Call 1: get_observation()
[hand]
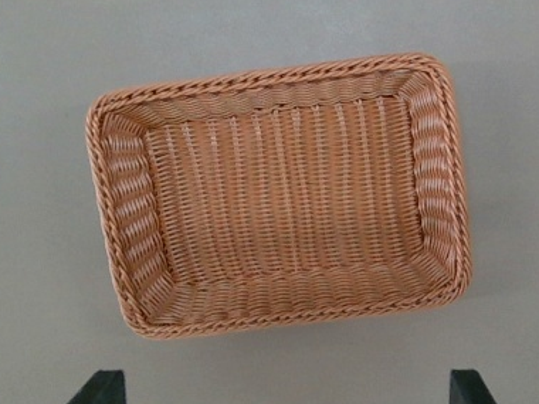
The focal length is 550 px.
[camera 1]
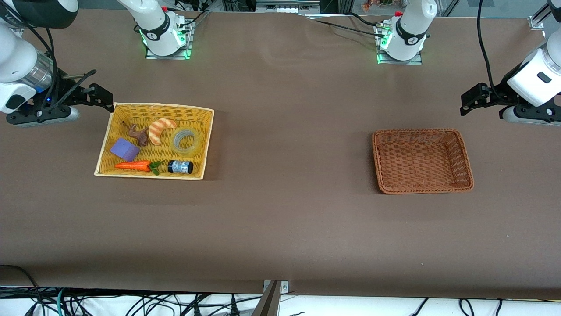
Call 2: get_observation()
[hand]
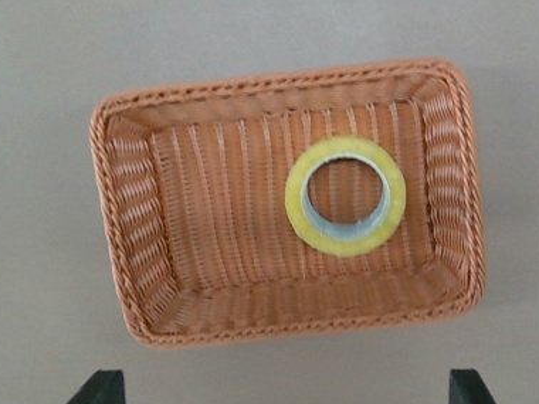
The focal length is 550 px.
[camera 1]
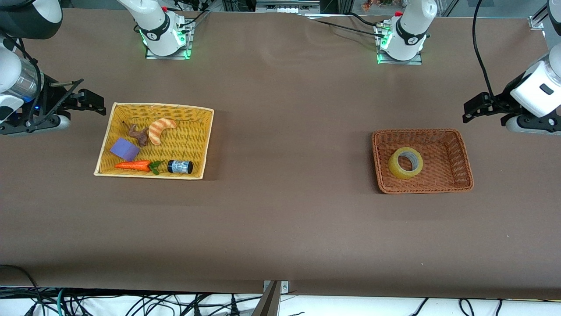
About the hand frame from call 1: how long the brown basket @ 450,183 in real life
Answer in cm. close to 33.1 cm
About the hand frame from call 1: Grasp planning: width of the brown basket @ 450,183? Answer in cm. It's about 23.5 cm across.
